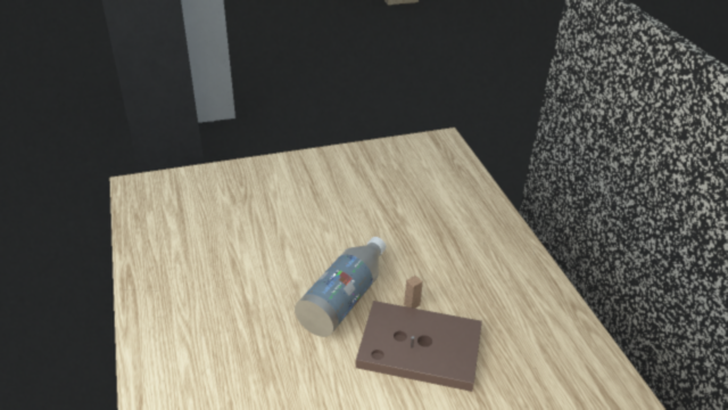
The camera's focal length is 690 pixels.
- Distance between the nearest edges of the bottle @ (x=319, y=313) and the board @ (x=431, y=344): 1.8cm
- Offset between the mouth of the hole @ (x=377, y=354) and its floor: 0.7cm
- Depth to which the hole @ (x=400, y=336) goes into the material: 0.9cm
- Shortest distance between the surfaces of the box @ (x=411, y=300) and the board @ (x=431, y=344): 1.0cm
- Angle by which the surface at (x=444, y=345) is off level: 0 deg
